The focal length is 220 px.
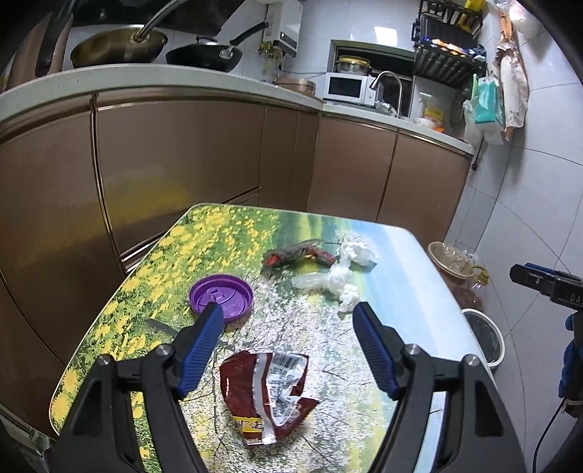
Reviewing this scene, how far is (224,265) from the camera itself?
362 mm

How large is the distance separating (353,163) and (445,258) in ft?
2.396

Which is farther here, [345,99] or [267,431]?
[345,99]

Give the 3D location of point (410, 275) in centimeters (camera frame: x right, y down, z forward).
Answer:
(23.7, 5.9, 38.9)

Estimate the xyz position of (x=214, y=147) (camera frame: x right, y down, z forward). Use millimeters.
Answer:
(-199, -261, 538)

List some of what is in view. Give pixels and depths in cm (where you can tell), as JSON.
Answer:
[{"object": "crumpled red-grey wrapper", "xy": [297, 252], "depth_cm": 37.1}, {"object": "small table", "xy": [407, 276], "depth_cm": 38.6}, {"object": "purple plastic lid", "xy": [221, 293], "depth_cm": 30.2}, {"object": "white tissue", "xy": [359, 250], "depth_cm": 38.2}, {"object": "white round bin", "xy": [484, 336]}, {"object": "beige lined bin", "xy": [450, 260], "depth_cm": 89.6}]

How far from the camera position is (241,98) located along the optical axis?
0.541m

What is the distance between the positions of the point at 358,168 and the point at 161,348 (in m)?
1.302

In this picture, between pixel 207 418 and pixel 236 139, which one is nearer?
pixel 207 418

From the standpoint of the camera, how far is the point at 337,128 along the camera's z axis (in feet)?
3.718

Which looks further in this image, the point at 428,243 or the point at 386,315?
the point at 428,243

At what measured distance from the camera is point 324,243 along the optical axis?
458 mm

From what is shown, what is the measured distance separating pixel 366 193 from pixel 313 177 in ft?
1.128

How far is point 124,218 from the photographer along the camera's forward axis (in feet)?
1.204

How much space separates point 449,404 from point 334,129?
1.329 m

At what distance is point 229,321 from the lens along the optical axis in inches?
10.20

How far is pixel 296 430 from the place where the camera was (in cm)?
15.9

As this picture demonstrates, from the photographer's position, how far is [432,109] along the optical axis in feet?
3.799
